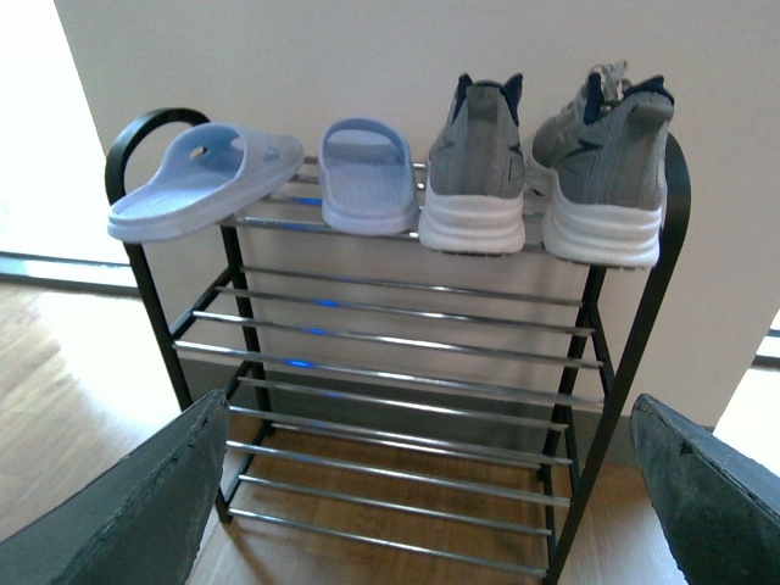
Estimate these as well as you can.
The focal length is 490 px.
Prompt: You're trying to reach the sneaker located at (472, 210). Move left or right?
Response: right

Prompt: How far forward until the jaws are level with the sneaker located at (472, 210)? (Unit: mm) Number only.
Response: 236

